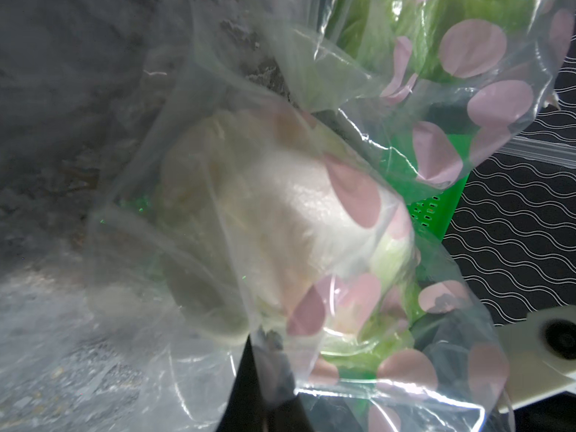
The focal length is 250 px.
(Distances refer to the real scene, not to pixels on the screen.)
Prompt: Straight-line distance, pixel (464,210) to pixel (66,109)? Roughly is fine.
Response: about 94 centimetres

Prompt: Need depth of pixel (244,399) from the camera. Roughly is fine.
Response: about 6 centimetres

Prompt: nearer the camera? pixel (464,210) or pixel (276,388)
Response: pixel (276,388)

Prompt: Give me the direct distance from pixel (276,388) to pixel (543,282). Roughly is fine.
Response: about 89 centimetres

